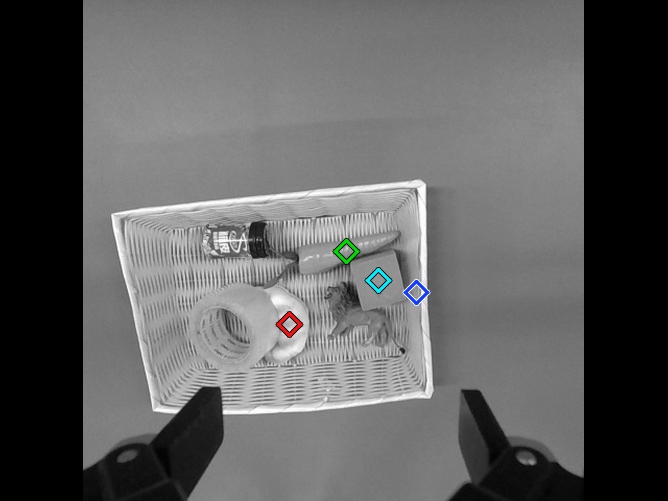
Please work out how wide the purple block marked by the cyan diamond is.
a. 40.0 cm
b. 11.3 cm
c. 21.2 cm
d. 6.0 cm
d
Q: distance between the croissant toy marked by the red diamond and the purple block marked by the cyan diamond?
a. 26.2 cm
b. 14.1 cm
b
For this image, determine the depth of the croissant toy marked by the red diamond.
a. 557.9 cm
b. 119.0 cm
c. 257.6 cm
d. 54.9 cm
d
